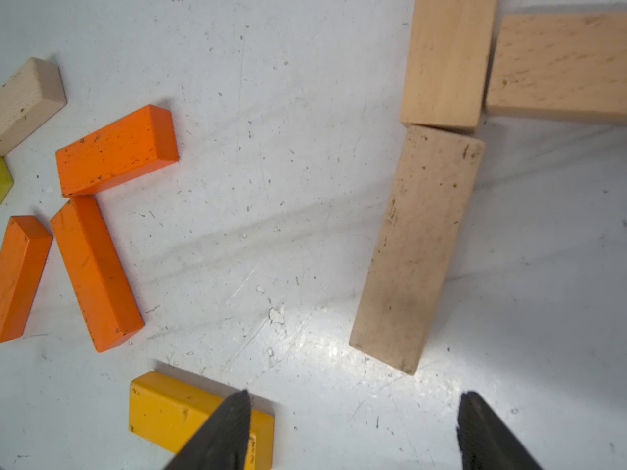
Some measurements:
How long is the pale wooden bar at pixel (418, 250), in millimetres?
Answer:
about 88 millimetres
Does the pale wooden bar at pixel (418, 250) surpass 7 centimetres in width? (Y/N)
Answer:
N
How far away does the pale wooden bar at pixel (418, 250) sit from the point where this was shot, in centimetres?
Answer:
about 12.7 centimetres
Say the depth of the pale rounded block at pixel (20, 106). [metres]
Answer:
about 0.222 metres
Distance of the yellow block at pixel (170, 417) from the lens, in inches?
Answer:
about 7.0 inches
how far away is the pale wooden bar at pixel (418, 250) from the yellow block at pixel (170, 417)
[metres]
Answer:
about 0.161 metres
